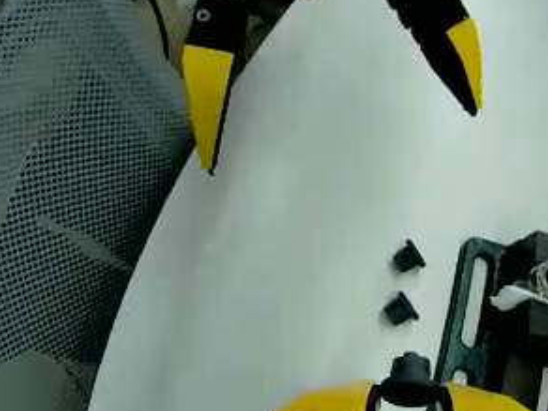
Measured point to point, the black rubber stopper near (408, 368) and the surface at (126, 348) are 0.165m apart.
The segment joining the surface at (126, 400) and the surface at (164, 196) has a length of 0.140m.
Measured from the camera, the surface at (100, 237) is 0.243m away.
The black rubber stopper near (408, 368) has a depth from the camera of 0.111m.
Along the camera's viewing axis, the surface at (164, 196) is 0.278m out.
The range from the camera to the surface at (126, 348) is 0.210m.
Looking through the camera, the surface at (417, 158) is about 0.252m away.
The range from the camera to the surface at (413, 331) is 0.205m.
